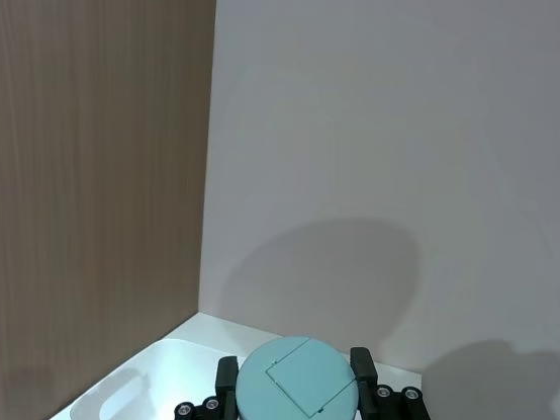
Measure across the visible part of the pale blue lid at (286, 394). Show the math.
True size ≈ 4.9 cm
Endpoints: (237, 399), (356, 389)
Size in the image = √((356 - 237)² + (399 - 389)²) = 119 px
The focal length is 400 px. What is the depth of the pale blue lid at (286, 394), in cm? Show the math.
Distance = focal length × true size / size in the image = 400 × 4.9 / 119 = 16.5 cm
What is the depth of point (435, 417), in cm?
78.4
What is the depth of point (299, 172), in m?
0.75
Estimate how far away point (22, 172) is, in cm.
44.8
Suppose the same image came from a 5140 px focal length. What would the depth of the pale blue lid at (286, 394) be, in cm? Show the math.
Distance = focal length × true size / size in the image = 5140 × 4.9 / 119 = 211.6 cm
